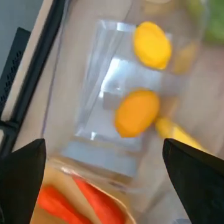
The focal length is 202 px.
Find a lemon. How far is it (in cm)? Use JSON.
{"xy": [152, 45], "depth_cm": 27.7}
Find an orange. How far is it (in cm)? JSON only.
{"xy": [137, 112], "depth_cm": 28.4}
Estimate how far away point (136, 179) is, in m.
0.354
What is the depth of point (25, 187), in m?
0.080
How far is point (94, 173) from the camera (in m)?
0.271
